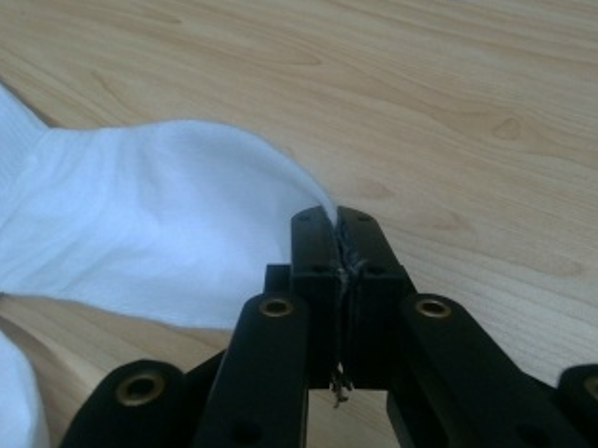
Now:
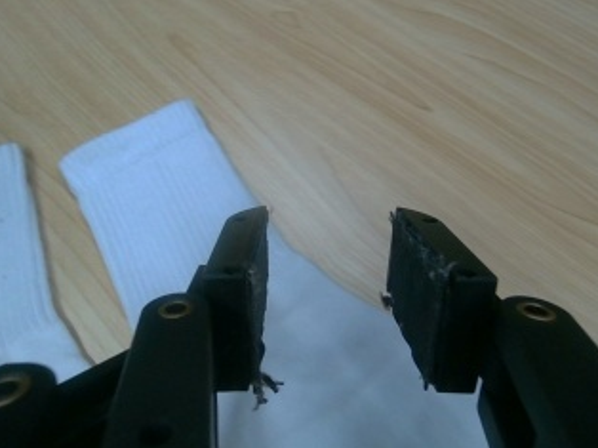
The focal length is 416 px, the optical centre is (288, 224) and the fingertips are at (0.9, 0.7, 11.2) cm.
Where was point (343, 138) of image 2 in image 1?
[111, 60]
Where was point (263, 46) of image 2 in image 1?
[44, 12]
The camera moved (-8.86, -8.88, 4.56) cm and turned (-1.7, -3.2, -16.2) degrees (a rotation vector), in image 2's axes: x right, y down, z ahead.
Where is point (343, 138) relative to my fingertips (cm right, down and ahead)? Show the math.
In image 1: (111, 60)
Lens distortion: small
With the camera's turn undone = (111, 60) rotated by (1.7, 3.2, 16.2) degrees = (189, 9)
Parallax in x = 189 − 343 = -154 px
Pixels from centre = 189 − 288 = -99 px
Depth = (focal length × move right − pixels from centre × move ahead) / parallax = (416 × (-8.86) − (-99) × 4.56) / (-154) = (-3685.76 − (-451.44)) / (-154) = -3234.32 / (-154) = 21.0 cm
Right of the camera = (x − centre x) × depth / focal length = (343 − 288) × 21.0 / 416 = 2.8 cm
Down from the camera = (y − centre y) × depth / focal length = (138 − 224) × 21.0 / 416 = -4.3 cm
Offset = (right, down, depth) − fingertips = (2.8, -4.3, 21.0) − (0.9, 0.7, 11.2) = (1.9, -5.0, 9.8) cm
Would closing now pinch that exact spot? no
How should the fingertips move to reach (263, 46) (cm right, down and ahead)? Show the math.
In image 1: (44, 12)
Lens distortion: small
With the camera's turn undone = (44, 12) rotated by (1.7, 3.2, 16.2) degrees = (139, -54)
Parallax in x = 139 − 263 = -124 px
Pixels from centre = 139 − 288 = -149 px
Depth = (focal length × move right − pixels from centre × move ahead) / parallax = (416 × (-8.86) − (-149) × 4.56) / (-124) = (-3685.76 − (-679.44)) / (-124) = -3006.32 / (-124) = 24.2 cm
Right of the camera = (x − centre x) × depth / focal length = (263 − 288) × 24.2 / 416 = -1.5 cm
Down from the camera = (y − centre y) × depth / focal length = (46 − 224) × 24.2 / 416 = -10.4 cm
Offset = (right, down, depth) − fingertips = (-1.5, -10.4, 24.2) − (0.9, 0.7, 11.2) = (-2.4, -11.1, 13.0) cm
Would closing now pinch that exact spot? no
